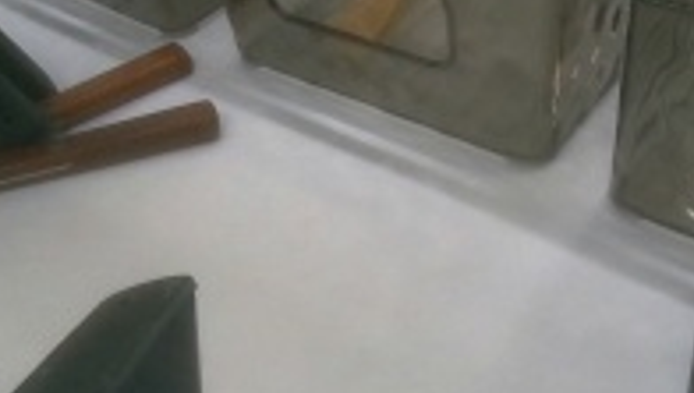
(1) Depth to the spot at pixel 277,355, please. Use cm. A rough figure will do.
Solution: 23 cm.
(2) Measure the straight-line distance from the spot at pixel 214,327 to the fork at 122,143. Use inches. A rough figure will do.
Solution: 4 in.
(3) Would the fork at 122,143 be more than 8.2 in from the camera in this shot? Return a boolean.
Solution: True
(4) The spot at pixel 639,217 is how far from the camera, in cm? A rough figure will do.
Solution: 25 cm.
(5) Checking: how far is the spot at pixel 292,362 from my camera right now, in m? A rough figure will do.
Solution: 0.23 m.
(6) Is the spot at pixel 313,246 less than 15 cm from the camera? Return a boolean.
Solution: False
